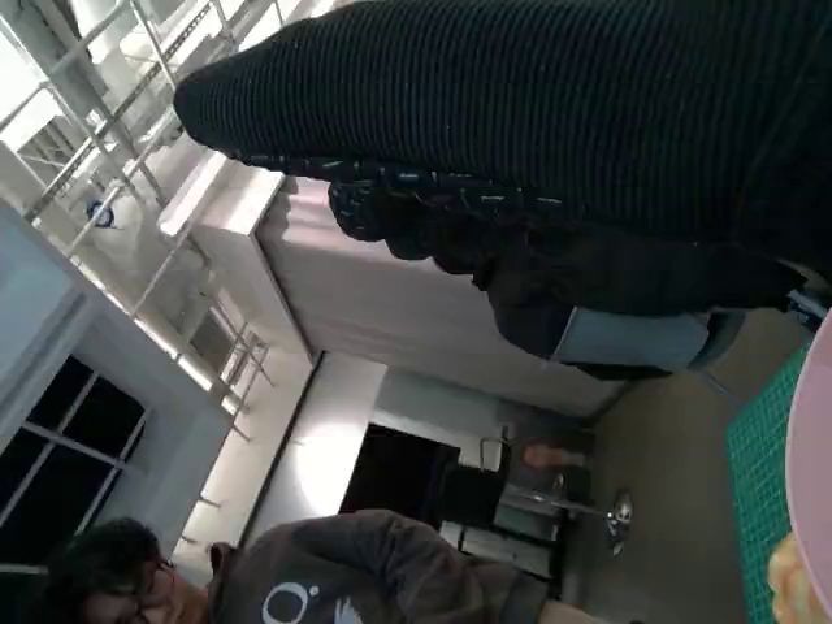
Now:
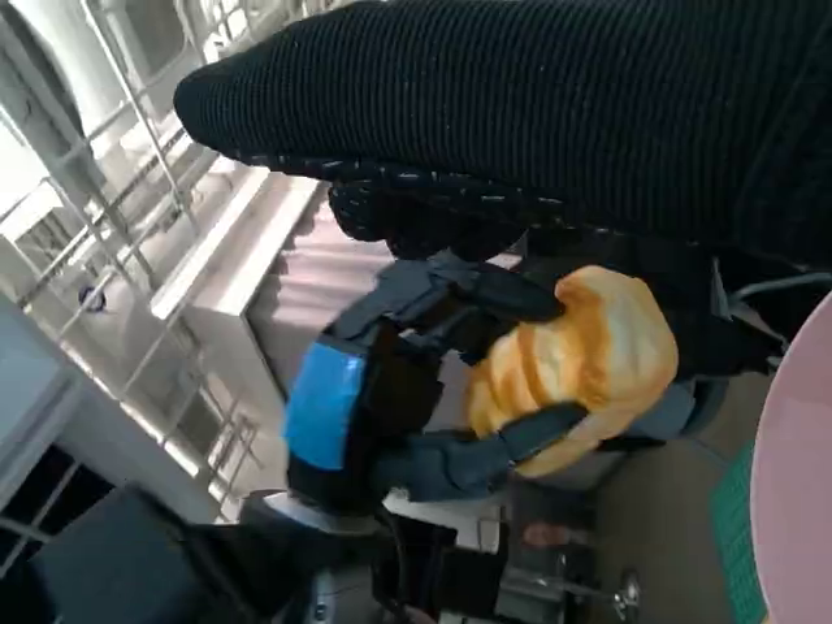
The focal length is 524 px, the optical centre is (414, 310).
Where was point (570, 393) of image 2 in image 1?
moved
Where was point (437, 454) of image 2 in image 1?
moved
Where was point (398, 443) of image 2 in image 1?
moved
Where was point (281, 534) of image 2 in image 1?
moved
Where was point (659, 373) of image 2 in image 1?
moved
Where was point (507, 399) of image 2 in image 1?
moved
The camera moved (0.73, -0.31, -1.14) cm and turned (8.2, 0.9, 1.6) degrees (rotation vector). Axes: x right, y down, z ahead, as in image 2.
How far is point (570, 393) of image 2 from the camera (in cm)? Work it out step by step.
Match in image 1: it moved, so can't triangulate
Estimated depth: about 19.7 cm
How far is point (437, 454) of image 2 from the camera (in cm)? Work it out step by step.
Match in image 1: it moved, so can't triangulate
Estimated depth: about 21.7 cm
